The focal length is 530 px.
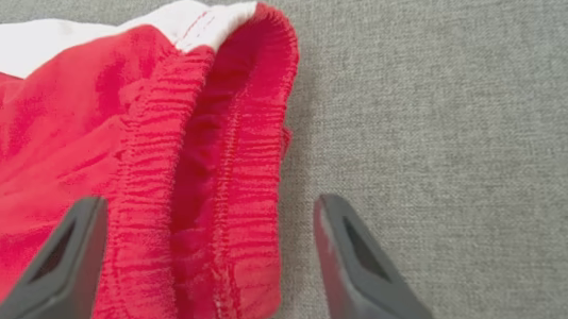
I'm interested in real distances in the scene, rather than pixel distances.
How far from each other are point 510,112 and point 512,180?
0.068 ft

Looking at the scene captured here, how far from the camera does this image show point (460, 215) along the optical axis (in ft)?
0.486

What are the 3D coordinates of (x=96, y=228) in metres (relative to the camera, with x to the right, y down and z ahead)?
(-0.034, 0.013, 0.092)

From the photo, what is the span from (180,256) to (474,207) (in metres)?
0.082

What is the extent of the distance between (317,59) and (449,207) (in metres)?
0.068

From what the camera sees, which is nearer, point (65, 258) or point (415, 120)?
point (65, 258)

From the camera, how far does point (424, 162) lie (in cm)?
15.7

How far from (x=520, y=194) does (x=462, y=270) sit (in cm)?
2.6

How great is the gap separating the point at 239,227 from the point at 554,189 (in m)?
0.084

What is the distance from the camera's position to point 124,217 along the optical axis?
12.5 centimetres

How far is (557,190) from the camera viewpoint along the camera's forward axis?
0.144 metres

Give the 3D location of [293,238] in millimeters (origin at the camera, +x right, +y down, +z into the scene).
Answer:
(2, 24, 160)

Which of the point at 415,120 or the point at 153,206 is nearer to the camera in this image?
the point at 153,206

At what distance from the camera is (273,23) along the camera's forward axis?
158mm

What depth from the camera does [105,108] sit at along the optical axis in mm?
179

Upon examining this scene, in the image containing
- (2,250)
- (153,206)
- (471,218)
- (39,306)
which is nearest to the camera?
(39,306)

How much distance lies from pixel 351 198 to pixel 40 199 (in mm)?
107

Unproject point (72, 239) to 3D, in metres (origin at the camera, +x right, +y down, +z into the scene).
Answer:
(-0.036, 0.014, 0.087)

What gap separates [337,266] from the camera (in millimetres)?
87

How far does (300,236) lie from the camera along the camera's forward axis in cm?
15.9

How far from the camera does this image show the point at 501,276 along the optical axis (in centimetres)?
14.0

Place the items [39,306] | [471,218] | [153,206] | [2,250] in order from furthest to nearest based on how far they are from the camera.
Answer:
[2,250]
[471,218]
[153,206]
[39,306]

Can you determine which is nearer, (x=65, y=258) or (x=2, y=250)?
(x=65, y=258)
